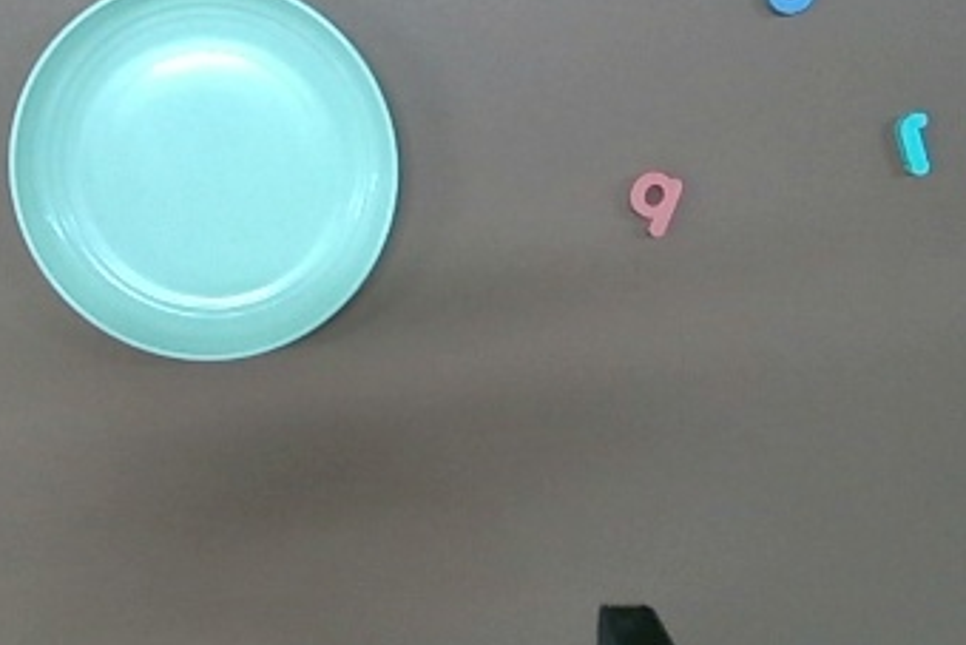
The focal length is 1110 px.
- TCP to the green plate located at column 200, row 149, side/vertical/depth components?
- 6.6 centimetres left / 5.8 centimetres up / 42.1 centimetres forward
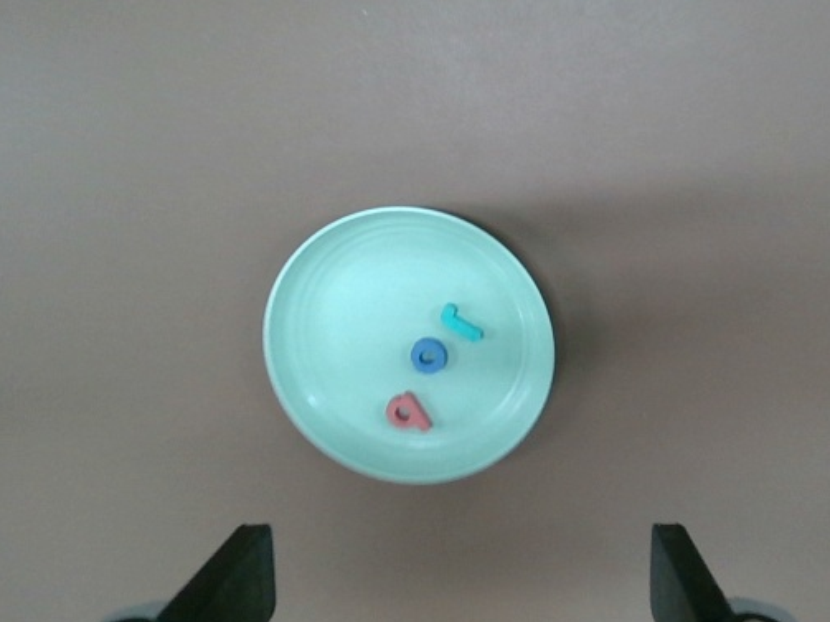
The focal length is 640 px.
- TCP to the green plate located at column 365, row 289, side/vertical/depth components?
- 8.7 centimetres left / 4.2 centimetres up / 28.3 centimetres forward
